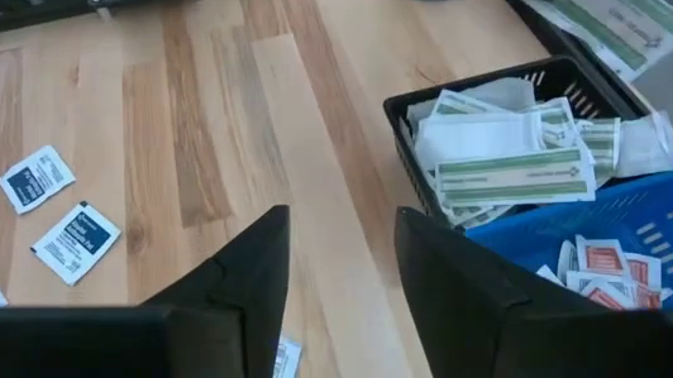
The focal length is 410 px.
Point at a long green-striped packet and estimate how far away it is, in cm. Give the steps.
Position in the image: (538, 177)
Edges: (514, 155), (517, 202)
Apparent span = √((517 - 514)² + (202 - 155)²) = 47 px
Real span ≈ 3.1 cm
Distance from the camera = focal length × real span / apparent span = 410 × 3.1 / 47 = 27.0 cm
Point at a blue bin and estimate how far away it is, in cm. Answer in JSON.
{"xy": [648, 213], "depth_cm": 27.0}
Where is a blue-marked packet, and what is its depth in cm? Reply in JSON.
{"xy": [71, 247], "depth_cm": 31.1}
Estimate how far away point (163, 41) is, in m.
0.427
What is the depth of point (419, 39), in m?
0.406
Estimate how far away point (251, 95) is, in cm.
38.2
